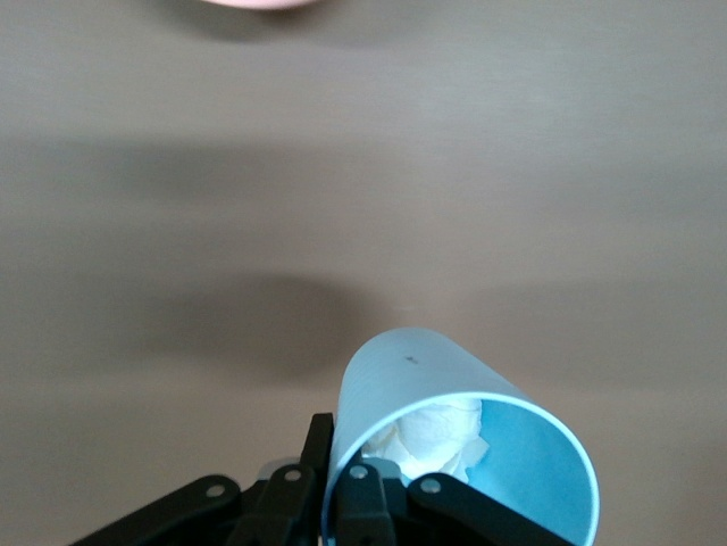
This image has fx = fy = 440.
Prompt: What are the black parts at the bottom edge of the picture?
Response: They are the fingers of a gripper.

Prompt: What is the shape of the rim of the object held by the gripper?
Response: Round

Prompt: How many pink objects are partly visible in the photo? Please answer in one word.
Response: One

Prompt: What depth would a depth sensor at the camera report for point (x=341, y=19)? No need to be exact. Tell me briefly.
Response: Point (x=341, y=19) sits about 9 inches away.

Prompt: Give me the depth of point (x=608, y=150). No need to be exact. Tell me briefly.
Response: It's about 10 inches away.

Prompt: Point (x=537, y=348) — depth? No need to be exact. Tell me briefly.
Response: About 11 inches from the camera.

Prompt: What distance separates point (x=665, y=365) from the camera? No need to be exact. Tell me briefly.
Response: Estimated at 12 inches.

